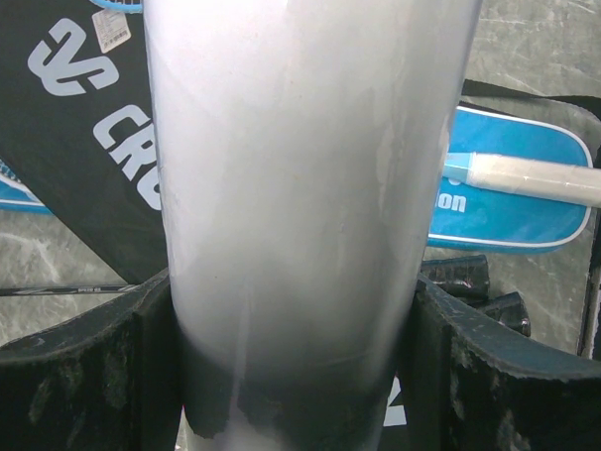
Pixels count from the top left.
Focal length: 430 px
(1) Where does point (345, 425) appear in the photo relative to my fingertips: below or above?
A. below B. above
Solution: A
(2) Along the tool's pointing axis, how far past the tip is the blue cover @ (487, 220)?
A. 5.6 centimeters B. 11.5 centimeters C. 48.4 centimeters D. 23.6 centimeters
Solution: B
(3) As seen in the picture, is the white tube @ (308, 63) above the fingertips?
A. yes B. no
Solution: A
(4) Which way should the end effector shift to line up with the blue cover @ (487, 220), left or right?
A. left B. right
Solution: B
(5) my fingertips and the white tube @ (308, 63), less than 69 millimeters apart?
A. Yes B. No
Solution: B
